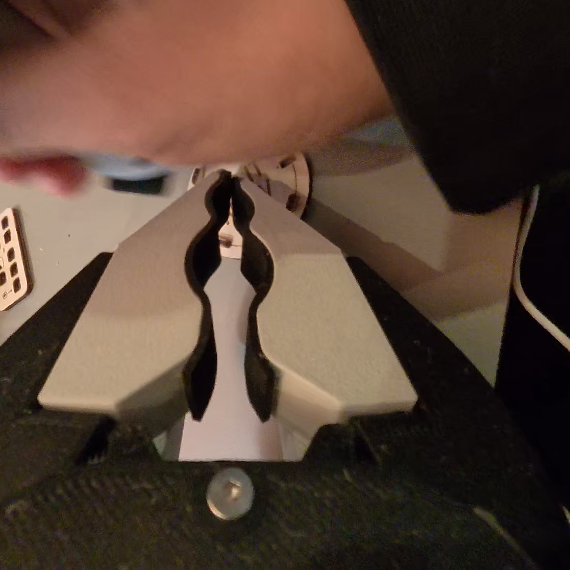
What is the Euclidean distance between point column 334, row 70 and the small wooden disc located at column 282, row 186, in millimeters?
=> Around 79mm.
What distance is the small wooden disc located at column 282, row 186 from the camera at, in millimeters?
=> The camera is 144mm from the small wooden disc located at column 282, row 186.
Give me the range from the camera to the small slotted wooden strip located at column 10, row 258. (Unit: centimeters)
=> Maybe 20cm.
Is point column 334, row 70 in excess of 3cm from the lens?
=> Yes.
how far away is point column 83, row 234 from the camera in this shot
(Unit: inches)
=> The camera is 7in from point column 83, row 234.
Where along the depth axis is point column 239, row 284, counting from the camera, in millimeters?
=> That's 149mm.
